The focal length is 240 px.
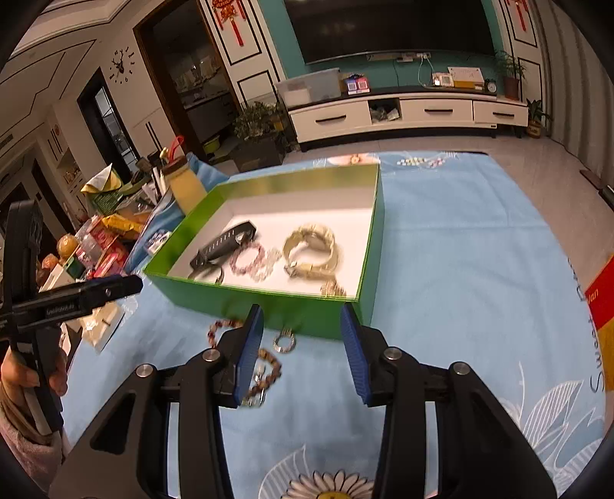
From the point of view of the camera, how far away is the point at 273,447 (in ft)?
0.467

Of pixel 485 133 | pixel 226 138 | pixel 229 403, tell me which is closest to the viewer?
pixel 229 403

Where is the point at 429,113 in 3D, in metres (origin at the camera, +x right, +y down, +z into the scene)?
(0.925, -1.002, 1.339)

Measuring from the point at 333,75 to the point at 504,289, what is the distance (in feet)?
5.627

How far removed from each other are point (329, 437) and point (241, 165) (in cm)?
191.0

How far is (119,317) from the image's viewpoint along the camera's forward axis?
30.4 centimetres

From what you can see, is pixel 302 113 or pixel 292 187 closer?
pixel 292 187

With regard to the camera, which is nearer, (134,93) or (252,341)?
(252,341)

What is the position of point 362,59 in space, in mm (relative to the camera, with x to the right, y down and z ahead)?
(472, -1530, 1398)

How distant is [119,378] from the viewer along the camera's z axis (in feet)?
0.721

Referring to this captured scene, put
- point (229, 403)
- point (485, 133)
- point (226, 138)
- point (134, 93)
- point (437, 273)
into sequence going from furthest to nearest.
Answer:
point (226, 138) > point (134, 93) > point (485, 133) > point (437, 273) > point (229, 403)

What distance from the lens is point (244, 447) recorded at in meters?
0.145

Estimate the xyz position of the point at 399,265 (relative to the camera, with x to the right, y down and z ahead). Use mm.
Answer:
(105, 17, 245)

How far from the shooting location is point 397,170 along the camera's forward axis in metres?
0.393

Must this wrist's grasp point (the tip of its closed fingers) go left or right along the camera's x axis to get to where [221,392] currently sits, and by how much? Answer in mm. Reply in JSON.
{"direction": "left", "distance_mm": 28}

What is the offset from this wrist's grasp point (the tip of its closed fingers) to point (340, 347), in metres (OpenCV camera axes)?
(0.032, 0.052, 0.070)

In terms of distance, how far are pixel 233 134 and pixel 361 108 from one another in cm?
255.3

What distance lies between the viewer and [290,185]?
341mm

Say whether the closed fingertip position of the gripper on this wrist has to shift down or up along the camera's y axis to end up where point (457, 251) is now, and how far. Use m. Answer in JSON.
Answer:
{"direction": "up", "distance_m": 0.034}

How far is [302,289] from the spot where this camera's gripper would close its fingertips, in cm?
13.1

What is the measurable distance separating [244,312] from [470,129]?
2036 millimetres

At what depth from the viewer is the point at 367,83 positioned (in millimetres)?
1371

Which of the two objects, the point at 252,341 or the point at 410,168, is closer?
the point at 252,341

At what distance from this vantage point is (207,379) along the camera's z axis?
0.214ft

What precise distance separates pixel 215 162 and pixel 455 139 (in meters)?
2.487

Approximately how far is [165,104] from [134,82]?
60.1cm

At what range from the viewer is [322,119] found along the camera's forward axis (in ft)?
5.177
